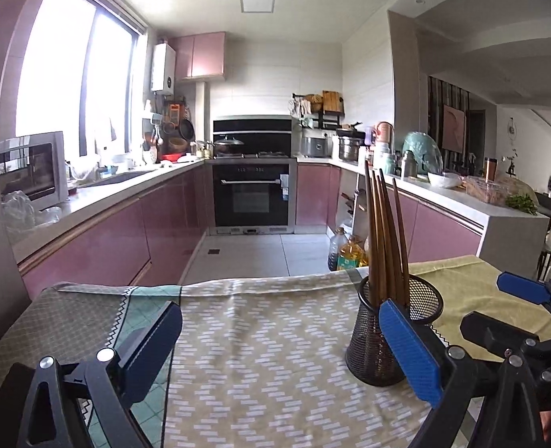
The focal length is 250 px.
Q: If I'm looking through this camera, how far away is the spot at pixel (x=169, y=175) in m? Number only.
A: 1.35
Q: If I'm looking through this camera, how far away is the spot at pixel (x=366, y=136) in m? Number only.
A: 1.90
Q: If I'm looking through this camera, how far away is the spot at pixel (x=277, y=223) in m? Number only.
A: 2.52
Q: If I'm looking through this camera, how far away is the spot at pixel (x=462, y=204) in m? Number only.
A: 0.67
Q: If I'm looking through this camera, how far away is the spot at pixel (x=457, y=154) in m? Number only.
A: 2.95
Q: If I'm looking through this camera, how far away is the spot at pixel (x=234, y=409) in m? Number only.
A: 0.18
